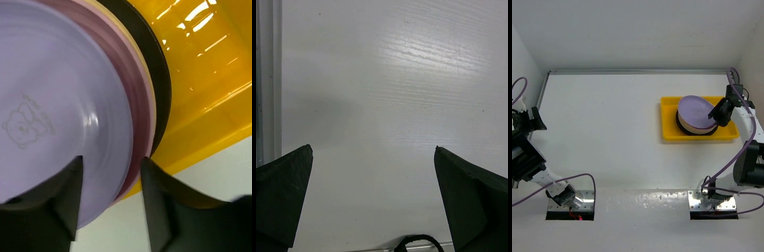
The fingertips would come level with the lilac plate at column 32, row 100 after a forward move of four centimetres.
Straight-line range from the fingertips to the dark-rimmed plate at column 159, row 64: ten centimetres.
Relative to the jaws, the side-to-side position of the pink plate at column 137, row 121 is two centimetres to the right.
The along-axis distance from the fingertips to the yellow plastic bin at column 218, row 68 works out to ten centimetres.
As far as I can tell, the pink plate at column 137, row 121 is sixteen centimetres from the camera.
